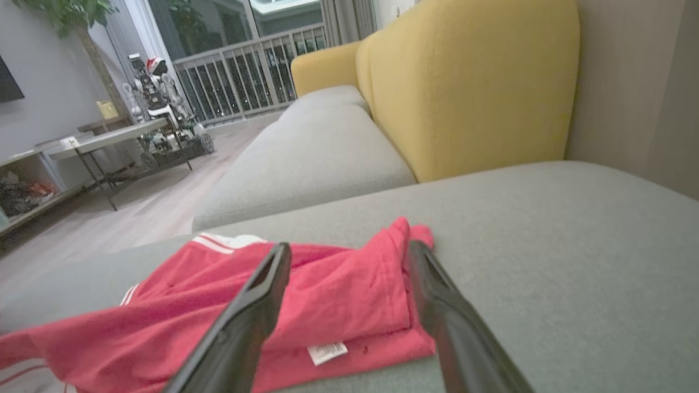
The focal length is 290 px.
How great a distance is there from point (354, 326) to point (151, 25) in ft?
15.059

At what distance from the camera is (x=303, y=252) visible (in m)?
0.298

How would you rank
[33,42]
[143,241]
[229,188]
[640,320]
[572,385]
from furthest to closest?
1. [33,42]
2. [143,241]
3. [229,188]
4. [640,320]
5. [572,385]

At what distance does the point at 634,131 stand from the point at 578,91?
0.144m

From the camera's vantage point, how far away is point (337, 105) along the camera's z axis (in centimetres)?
170.8

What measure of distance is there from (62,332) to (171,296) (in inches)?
3.44

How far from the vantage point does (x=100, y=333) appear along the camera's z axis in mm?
230

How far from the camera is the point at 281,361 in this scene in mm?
216

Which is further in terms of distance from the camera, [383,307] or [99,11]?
[99,11]

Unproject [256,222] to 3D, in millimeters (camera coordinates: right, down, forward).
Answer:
(-160, 46, 490)

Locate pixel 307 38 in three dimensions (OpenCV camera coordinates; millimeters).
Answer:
(-516, -1936, 3733)

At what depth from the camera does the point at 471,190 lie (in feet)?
1.450

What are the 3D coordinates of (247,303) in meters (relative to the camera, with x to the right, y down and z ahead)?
(-0.029, 0.030, 0.078)

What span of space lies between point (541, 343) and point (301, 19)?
4250 mm

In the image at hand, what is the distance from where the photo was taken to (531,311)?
0.230 metres

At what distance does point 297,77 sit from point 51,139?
2.227 meters

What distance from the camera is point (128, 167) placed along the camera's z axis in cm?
296.5

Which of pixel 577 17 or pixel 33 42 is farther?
pixel 33 42

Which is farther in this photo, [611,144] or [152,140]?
[152,140]

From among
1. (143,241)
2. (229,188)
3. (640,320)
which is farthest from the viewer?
(143,241)

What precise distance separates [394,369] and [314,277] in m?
0.101

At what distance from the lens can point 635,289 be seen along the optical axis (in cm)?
23.1

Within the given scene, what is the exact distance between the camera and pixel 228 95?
13.114 feet
